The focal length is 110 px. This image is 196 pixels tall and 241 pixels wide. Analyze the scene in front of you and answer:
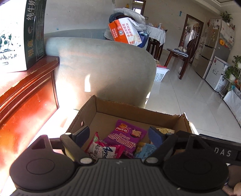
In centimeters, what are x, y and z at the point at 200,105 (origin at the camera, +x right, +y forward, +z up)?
(107.0, 119.4, -4.7)

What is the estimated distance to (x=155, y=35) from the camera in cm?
185.8

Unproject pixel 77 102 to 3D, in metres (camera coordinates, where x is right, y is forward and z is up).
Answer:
(-0.142, 0.367, -0.005)

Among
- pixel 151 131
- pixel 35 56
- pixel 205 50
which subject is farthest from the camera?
pixel 205 50

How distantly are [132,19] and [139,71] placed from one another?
1677 mm

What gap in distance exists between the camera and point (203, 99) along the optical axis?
4.381 feet

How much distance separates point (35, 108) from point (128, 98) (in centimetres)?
27.2

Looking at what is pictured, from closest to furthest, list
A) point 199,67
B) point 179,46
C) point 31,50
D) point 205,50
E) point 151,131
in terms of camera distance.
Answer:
point 151,131 → point 31,50 → point 205,50 → point 199,67 → point 179,46

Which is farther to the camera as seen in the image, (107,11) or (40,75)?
(107,11)

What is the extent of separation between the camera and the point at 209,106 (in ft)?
4.054

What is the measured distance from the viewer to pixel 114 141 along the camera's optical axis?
0.805 feet

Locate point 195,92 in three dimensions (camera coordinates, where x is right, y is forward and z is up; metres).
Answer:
(1.199, 1.456, 0.133)

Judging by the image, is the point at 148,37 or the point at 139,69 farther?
the point at 148,37

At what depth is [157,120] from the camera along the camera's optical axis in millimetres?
335

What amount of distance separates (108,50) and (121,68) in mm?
58

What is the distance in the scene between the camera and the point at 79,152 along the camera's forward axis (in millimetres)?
68

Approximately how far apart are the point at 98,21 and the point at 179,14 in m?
3.873

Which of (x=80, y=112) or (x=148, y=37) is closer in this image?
(x=80, y=112)

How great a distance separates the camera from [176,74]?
1.892 m

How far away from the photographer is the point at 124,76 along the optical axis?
287 millimetres

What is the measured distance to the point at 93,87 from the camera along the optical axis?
12.66 inches

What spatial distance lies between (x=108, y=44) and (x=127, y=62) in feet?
0.222

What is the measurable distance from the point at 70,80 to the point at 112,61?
148 millimetres
